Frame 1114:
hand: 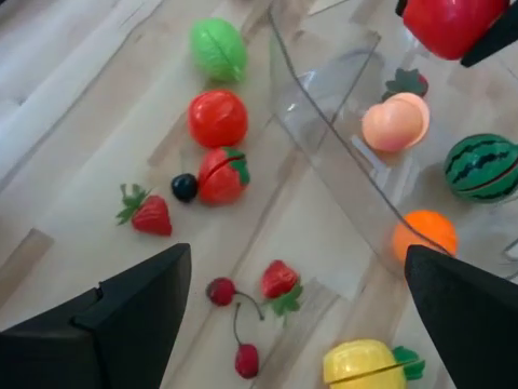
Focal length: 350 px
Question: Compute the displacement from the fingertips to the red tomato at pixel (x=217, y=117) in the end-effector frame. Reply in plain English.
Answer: My fingers reach the red tomato at pixel (x=217, y=117) once I move 54 millimeters to the left, 18 millimeters up and 206 millimeters forward.

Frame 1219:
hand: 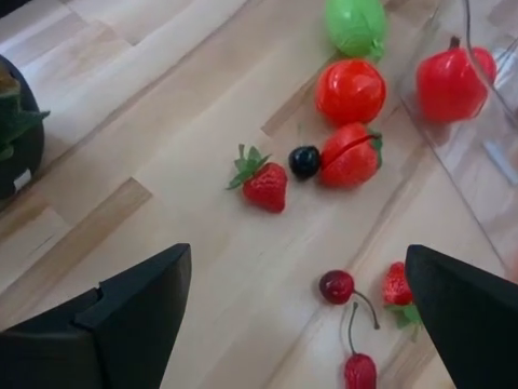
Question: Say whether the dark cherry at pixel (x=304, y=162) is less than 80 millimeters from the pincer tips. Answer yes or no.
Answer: no

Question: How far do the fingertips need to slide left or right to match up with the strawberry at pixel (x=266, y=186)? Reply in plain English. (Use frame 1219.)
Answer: In the left-right direction, the strawberry at pixel (x=266, y=186) is displaced from the claw by 12 millimeters to the left.

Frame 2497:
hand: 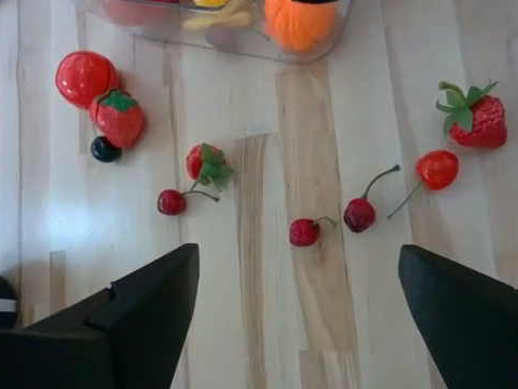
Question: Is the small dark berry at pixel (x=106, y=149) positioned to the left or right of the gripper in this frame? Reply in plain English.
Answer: To grasp the small dark berry at pixel (x=106, y=149), the jaws have to slide left.

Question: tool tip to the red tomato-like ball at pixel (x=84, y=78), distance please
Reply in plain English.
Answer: From the fingertips, the distance to the red tomato-like ball at pixel (x=84, y=78) comes to 298 millimeters.

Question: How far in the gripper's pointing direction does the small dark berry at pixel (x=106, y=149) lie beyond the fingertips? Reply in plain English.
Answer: The gripper's remaining advance to be level with the small dark berry at pixel (x=106, y=149) is 219 millimeters.

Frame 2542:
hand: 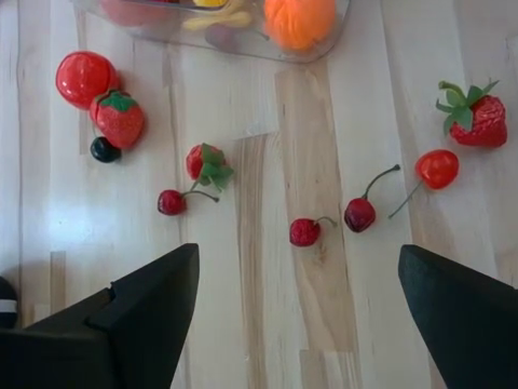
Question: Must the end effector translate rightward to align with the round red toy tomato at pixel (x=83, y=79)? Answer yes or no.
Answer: no

